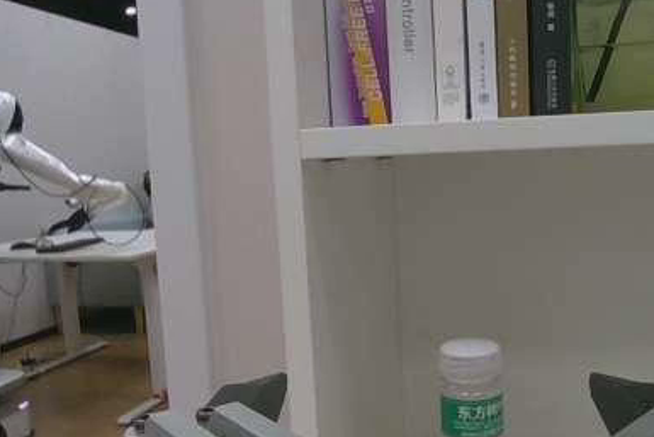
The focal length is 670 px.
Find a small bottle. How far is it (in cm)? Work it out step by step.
Location: (473, 364)
Endpoints: (442, 390), (501, 390)
Size in pixels = 501 - 442 = 59 px
Physical size ≈ 3.8 cm
Distance = focal length * physical size / size in pixels = 670 * 3.8 / 59 = 43.2 cm
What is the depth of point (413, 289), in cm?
63.6
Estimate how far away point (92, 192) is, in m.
2.679
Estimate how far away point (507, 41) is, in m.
0.413
